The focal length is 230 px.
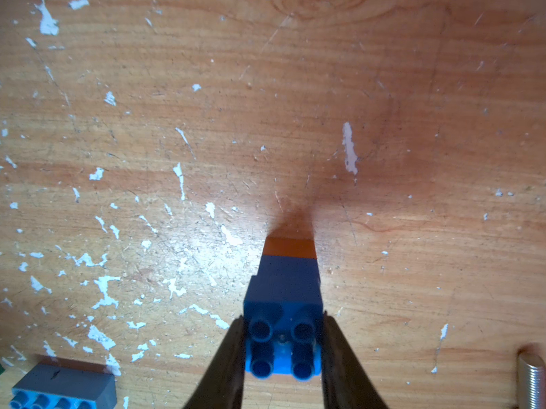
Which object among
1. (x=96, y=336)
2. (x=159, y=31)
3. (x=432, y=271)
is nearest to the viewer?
(x=159, y=31)

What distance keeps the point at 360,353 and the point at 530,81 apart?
187 mm

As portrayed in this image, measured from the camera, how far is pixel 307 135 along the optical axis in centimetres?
13.0

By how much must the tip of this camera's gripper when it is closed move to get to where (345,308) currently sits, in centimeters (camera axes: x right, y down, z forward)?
(4.6, 2.0, 6.4)

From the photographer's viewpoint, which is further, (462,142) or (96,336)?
(96,336)

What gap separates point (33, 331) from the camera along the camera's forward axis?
19.2 cm

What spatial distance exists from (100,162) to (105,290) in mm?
89

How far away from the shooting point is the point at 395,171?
0.131m

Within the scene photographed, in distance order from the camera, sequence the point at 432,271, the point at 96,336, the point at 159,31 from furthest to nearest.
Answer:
the point at 96,336 → the point at 432,271 → the point at 159,31

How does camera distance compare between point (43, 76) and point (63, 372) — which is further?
point (63, 372)

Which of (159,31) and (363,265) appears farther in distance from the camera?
(363,265)

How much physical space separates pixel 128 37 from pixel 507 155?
0.713ft

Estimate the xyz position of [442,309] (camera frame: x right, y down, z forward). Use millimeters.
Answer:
(118, 68, 154)

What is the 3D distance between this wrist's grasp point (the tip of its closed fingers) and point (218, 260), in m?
0.076

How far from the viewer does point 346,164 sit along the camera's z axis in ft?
0.434

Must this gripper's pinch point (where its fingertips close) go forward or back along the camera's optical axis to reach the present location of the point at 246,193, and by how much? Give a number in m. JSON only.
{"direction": "forward", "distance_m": 0.047}

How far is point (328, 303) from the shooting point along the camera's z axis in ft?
0.527

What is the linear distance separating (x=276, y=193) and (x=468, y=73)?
0.388 ft

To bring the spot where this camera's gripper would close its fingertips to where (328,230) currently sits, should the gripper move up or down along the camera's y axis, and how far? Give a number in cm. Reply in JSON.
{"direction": "up", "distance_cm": 3.3}

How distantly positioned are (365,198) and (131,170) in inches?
5.69

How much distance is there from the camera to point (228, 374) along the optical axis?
69 mm

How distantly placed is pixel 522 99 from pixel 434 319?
0.445 feet

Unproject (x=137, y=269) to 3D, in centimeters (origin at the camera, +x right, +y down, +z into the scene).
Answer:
(-9.4, 4.2, 16.6)

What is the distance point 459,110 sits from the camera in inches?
4.67

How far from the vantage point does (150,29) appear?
12.2cm

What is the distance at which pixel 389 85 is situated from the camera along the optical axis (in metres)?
0.119

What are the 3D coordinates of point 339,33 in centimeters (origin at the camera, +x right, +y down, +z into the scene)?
(3.4, -8.2, 11.4)
